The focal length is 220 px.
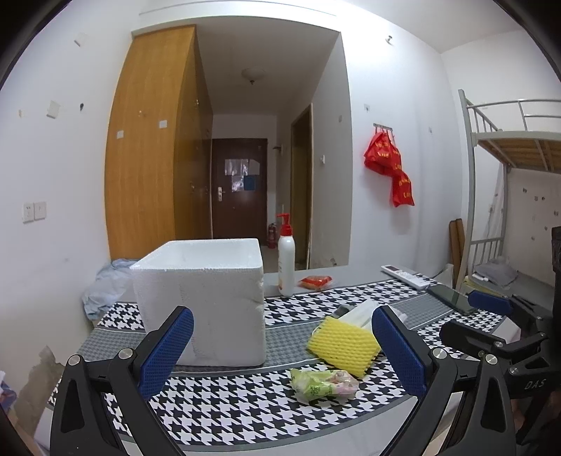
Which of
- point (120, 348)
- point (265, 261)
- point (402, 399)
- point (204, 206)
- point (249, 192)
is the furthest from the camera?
point (249, 192)

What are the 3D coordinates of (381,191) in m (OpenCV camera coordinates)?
(0.785, -0.412, 1.539)

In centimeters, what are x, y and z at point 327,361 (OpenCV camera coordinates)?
(6.8, 17.8, 28.7)

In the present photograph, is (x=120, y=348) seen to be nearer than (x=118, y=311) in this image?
Yes

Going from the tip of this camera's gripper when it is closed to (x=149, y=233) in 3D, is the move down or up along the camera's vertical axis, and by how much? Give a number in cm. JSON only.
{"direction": "up", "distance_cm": 11.0}

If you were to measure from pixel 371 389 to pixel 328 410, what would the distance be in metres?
0.07

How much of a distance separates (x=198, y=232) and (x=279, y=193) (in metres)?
1.75

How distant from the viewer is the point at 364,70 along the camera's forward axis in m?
1.28

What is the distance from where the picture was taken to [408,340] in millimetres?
75

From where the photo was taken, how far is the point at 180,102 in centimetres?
121.6

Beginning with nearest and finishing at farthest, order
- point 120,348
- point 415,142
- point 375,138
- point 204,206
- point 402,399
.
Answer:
point 402,399 → point 120,348 → point 375,138 → point 415,142 → point 204,206

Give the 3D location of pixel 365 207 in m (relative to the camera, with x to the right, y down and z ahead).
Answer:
(0.630, -0.271, 1.537)

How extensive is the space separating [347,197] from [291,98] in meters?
2.19

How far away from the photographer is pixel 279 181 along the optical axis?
3654mm

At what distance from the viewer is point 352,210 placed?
59.86 inches

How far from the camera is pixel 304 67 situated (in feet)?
6.14

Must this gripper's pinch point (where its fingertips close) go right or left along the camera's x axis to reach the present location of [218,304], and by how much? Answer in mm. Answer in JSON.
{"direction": "left", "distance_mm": 79}

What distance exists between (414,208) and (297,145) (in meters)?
1.82

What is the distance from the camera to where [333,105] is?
1.59m

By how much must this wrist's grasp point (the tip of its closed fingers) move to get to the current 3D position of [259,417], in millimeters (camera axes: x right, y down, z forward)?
(-26, 173, 64)

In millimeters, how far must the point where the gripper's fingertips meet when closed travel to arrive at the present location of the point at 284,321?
309

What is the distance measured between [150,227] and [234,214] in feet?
8.64

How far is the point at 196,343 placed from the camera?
0.26m

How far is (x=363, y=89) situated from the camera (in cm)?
132.1

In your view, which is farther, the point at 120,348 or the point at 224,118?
the point at 224,118

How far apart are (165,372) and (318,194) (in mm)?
2157

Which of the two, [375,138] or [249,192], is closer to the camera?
[375,138]
